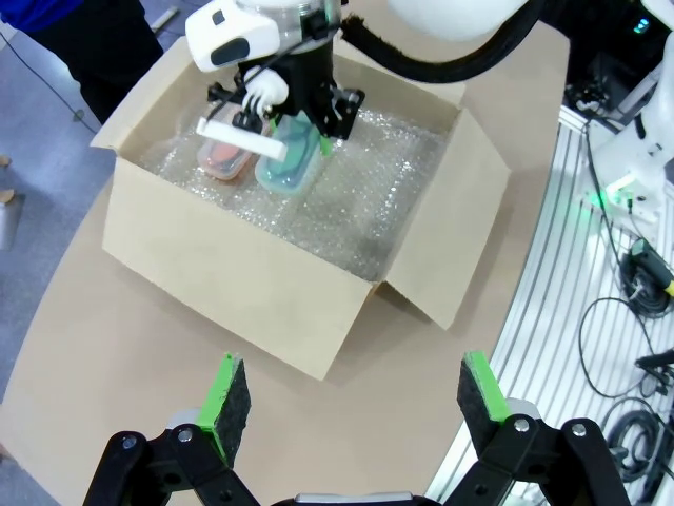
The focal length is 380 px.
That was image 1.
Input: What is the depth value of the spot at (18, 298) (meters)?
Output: 1.321 m
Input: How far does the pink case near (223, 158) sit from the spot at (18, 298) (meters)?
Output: 1.603 m
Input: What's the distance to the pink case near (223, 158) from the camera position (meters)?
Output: 0.482 m
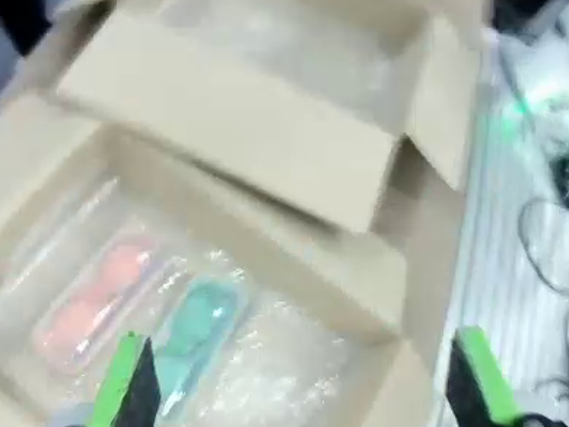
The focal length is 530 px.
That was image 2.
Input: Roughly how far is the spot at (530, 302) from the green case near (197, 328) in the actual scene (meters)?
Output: 0.614 m
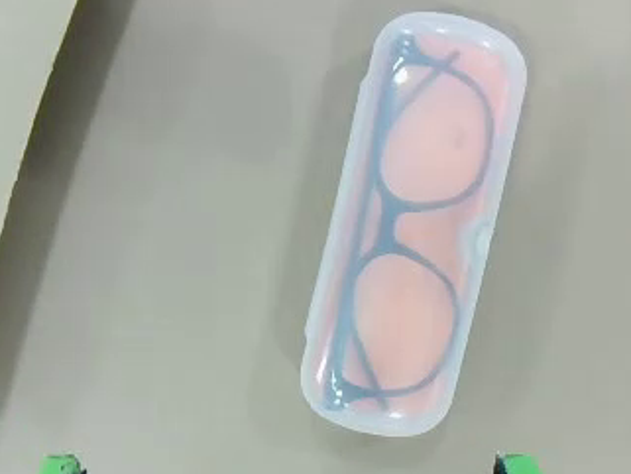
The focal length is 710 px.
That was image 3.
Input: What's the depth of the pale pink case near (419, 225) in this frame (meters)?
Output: 0.284 m
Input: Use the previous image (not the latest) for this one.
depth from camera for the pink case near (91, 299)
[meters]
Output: 0.506 m
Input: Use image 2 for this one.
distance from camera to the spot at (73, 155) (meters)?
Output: 0.501 m
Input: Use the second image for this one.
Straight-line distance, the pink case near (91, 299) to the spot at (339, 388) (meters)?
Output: 0.267 m
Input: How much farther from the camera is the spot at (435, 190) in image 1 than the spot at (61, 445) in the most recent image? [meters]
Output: 0.104 m
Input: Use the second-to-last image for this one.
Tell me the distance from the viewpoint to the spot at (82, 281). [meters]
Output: 0.509 m
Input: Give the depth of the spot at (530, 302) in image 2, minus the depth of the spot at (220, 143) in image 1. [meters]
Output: 0.363 m
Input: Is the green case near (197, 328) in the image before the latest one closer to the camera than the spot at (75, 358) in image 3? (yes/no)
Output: no
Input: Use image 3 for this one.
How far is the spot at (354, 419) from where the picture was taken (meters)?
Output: 0.286 m
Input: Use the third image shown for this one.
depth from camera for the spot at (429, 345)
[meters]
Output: 0.286 m
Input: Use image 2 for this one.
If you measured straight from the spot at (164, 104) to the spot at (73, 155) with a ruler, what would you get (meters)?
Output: 0.106 m
